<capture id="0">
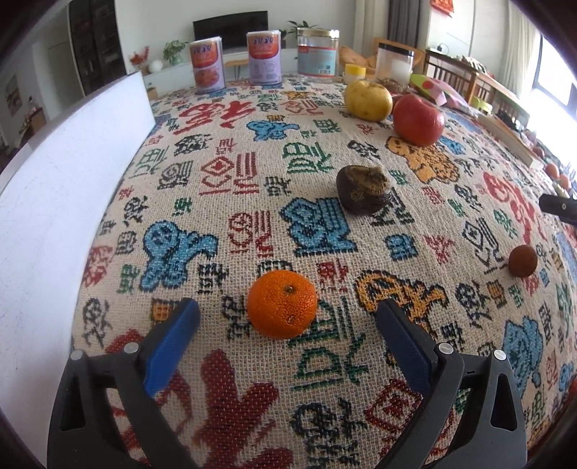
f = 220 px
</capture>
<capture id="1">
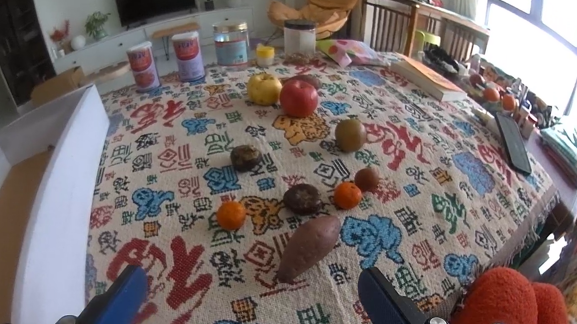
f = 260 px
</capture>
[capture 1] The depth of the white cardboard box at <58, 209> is nine inches.
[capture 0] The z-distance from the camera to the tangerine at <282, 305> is four inches.
